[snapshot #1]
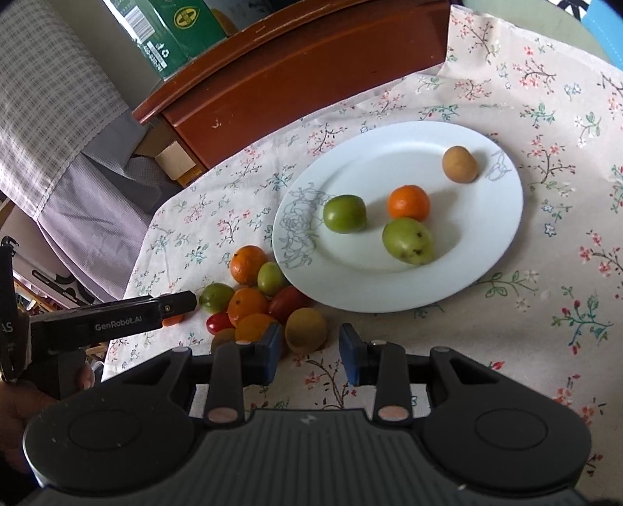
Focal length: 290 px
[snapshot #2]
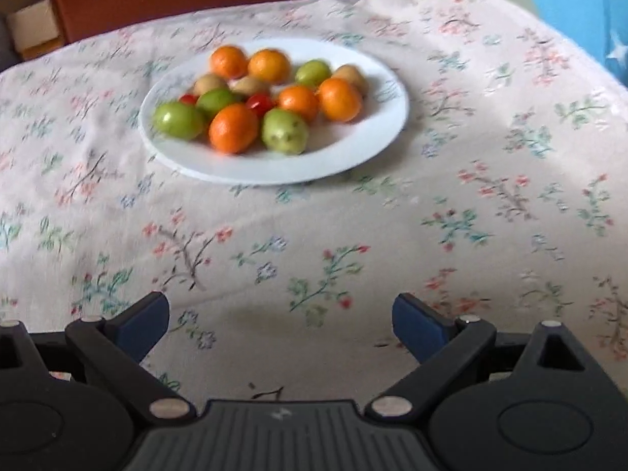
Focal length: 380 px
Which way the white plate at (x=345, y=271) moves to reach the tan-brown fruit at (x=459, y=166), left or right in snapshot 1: right.
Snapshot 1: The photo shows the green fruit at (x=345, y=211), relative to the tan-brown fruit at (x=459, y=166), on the left.
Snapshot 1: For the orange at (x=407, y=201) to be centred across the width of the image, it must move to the left.
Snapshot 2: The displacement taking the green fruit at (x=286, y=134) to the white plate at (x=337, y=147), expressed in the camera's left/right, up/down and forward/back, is 33 mm right, 6 mm down and 13 mm forward.
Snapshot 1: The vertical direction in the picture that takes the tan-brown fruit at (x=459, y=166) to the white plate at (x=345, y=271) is down.
